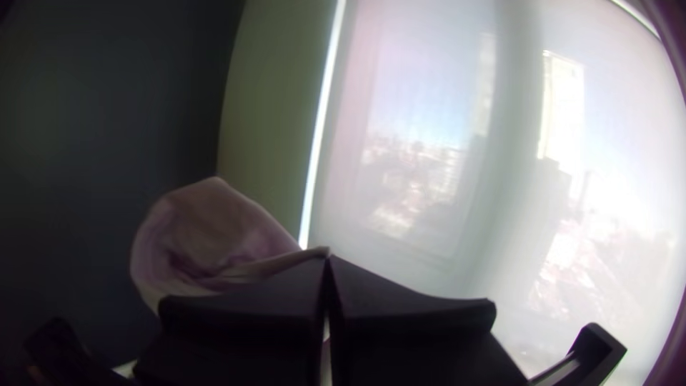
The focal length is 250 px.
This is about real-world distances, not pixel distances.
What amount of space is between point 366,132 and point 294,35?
1.566 ft

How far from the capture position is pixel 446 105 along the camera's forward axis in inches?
19.74

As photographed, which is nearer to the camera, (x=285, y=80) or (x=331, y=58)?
(x=331, y=58)

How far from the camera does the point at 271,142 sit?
2.777ft

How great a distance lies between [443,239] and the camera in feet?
1.78

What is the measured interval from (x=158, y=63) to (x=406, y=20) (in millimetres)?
933

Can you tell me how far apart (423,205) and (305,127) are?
425 millimetres

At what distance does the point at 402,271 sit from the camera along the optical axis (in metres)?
0.61

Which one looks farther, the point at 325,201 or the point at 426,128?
the point at 325,201

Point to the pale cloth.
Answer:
(215,229)

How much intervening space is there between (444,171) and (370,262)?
31.6 cm

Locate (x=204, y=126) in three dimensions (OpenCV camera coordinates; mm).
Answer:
(-548, -321, 983)

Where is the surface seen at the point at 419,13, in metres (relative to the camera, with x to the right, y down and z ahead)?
(0.250, -0.493, 0.489)

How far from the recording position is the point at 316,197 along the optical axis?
29.54 inches

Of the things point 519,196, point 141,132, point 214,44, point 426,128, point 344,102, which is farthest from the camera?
point 214,44

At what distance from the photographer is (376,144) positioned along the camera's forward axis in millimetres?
618

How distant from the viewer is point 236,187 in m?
1.00

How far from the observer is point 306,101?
0.74 metres
